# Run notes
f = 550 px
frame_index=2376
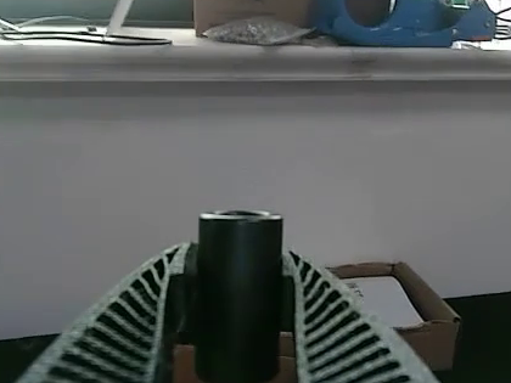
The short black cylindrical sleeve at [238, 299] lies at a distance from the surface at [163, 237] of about 39.9cm.
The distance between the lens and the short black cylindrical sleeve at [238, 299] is 12.7cm.
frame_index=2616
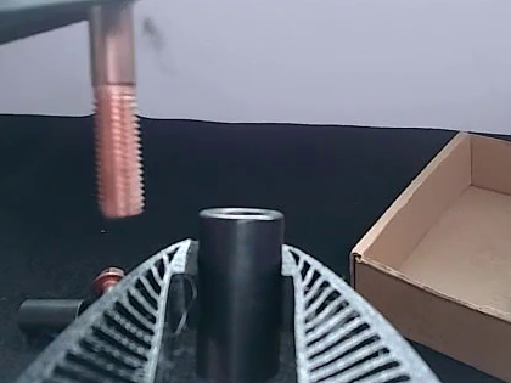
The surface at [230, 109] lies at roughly 50.3cm from the camera.
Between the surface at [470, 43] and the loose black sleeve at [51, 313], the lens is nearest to the loose black sleeve at [51, 313].
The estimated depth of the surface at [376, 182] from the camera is 39.7cm.
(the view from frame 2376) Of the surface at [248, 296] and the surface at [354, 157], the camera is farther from the surface at [354, 157].
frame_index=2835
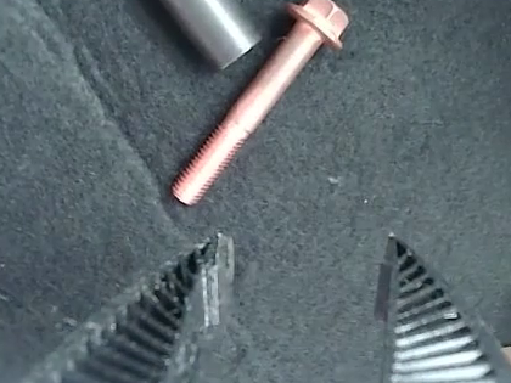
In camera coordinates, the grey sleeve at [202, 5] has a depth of 16.8cm.
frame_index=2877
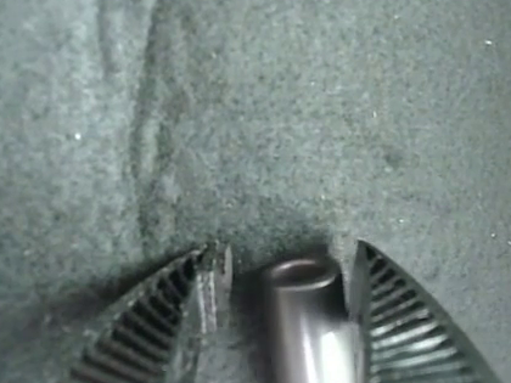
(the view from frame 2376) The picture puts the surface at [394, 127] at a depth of 52.0cm.
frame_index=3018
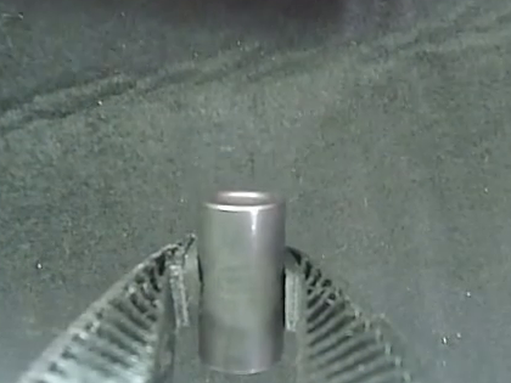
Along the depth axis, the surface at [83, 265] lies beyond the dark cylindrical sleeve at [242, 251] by 8.0cm.
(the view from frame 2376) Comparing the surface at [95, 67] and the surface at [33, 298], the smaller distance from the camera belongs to the surface at [95, 67].
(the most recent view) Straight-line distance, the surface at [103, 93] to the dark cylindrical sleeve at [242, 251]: 9.6cm.
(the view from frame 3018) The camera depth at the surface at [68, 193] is 19.4cm.
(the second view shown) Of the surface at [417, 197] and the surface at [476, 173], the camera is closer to the surface at [417, 197].
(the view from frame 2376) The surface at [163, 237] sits 51.7cm from the camera.
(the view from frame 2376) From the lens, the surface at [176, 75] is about 44.4cm away.
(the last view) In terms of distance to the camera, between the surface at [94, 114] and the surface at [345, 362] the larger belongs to the surface at [94, 114].
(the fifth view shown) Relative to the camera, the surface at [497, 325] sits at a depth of 19.5cm.
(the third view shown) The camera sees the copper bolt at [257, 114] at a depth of 17.7cm.
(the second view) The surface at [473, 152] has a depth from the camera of 36.3cm.
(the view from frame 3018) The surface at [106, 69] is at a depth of 18.6cm.
